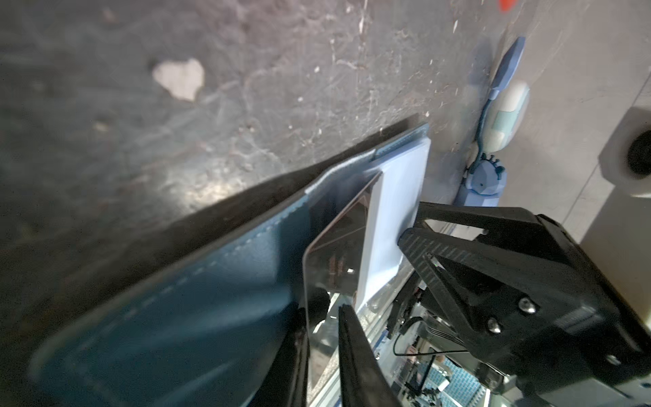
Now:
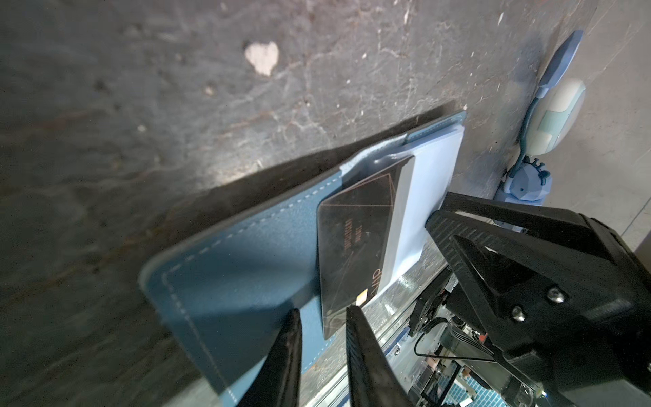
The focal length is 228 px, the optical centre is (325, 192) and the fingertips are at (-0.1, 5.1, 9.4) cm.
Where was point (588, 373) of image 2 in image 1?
[560, 375]
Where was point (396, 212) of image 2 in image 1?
[368, 229]
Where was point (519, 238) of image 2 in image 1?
[489, 251]
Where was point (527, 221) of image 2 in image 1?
[489, 223]
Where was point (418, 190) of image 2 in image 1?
[388, 204]
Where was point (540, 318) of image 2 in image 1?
[515, 329]
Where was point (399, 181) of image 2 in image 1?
[370, 199]
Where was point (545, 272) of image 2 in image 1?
[516, 284]
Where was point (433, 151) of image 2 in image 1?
[401, 165]
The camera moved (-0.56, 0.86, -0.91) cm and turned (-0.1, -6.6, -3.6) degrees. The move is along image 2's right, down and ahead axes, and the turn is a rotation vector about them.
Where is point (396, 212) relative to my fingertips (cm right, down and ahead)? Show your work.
Match in image 1: (368, 229)
Lens distortion: small
Corrected for the turn = (368, 229) rotated by (0.1, 6.6, 3.6) degrees = (393, 233)
Parallax in y = 233 - 212 = 21 px
Pixels from centre = 233 - 192 = 41 px
Depth = (focal length * move down - pixels from centre * move ahead) / parallax = (228 * 0.86 - 41 * (-0.91)) / 21 = (196.08 - (-37.31)) / 21 = 233.39 / 21 = 11.1 cm
Right of the camera = (x - centre x) * depth / focal length = (396 - 325) * 11.1 / 228 = 3.5 cm
Down from the camera = (y - centre y) * depth / focal length = (212 - 192) * 11.1 / 228 = 1.0 cm
From the fingertips = (right, down, depth) - fingertips = (3.5, 1.0, 11.1) - (-0.1, 5.1, 9.4) = (3.6, -4.1, 1.7) cm
Between the fingers? no
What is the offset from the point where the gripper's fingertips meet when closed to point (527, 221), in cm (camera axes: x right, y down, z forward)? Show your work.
Match in image 1: (489, 223)
Lens distortion: small
Corrected for the turn = (489, 223) rotated by (0.1, 6.6, 3.6) degrees = (530, 238)
Parallax in y = 238 - 221 = 17 px
Pixels from centre = 238 - 192 = 46 px
Depth = (focal length * move down - pixels from centre * move ahead) / parallax = (228 * 0.86 - 46 * (-0.91)) / 17 = (196.08 - (-41.86)) / 17 = 237.94 / 17 = 14.0 cm
Right of the camera = (x - centre x) * depth / focal length = (527 - 325) * 14.0 / 228 = 12.4 cm
Down from the camera = (y - centre y) * depth / focal length = (221 - 192) * 14.0 / 228 = 1.8 cm
From the fingertips = (right, down, depth) - fingertips = (12.4, 1.8, 14.0) - (-0.1, 5.1, 9.4) = (12.5, -3.3, 4.6) cm
Between the fingers? no
